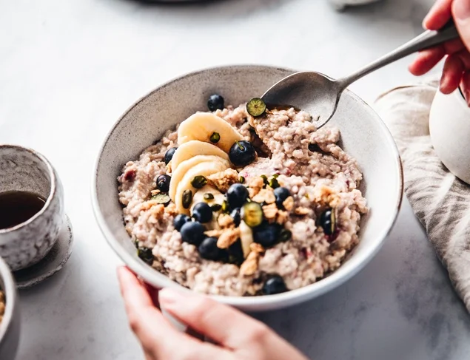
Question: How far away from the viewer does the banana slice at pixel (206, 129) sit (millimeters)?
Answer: 465

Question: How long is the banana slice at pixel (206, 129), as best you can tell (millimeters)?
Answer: 36

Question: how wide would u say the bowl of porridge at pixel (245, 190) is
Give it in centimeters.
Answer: 16.8

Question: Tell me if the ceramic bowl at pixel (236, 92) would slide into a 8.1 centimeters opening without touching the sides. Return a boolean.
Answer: false

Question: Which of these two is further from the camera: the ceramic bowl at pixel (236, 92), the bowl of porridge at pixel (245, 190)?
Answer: ceramic bowl

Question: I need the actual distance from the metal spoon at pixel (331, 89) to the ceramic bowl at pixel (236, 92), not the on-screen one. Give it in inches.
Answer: 2.5

